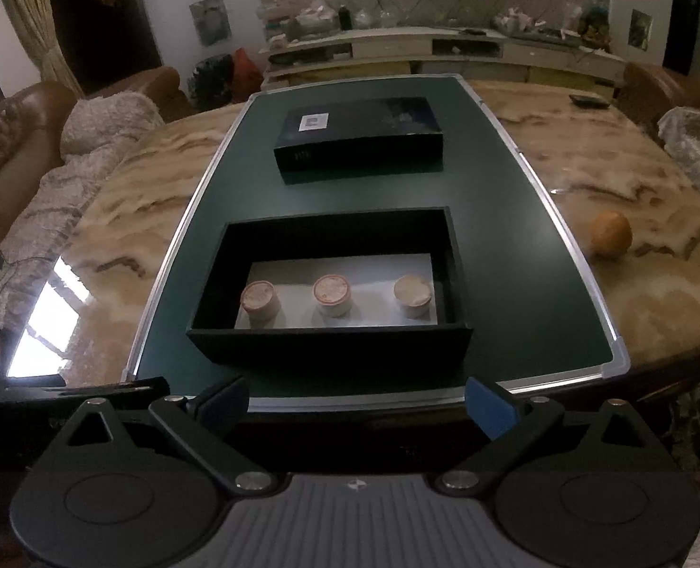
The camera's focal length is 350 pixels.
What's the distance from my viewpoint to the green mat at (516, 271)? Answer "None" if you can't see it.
It's about 15.1 inches away.
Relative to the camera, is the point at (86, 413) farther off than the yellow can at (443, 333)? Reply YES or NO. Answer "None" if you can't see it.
None
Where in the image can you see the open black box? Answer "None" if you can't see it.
(331, 342)
